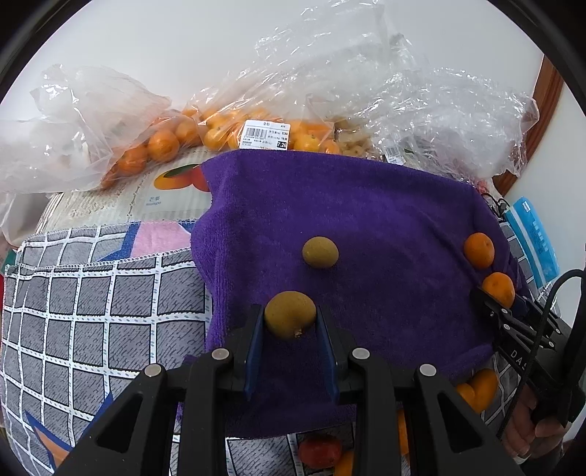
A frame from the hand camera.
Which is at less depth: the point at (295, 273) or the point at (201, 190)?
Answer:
point at (295, 273)
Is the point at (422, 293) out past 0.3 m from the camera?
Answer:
No.
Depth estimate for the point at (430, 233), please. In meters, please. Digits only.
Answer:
0.21
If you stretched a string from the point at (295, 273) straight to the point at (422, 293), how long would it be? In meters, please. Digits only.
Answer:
0.11
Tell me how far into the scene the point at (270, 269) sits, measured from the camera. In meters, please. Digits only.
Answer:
0.15
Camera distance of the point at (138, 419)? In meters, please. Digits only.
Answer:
0.04
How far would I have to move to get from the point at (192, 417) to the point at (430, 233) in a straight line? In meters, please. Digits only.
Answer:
0.25
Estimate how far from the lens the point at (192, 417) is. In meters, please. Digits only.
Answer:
0.04
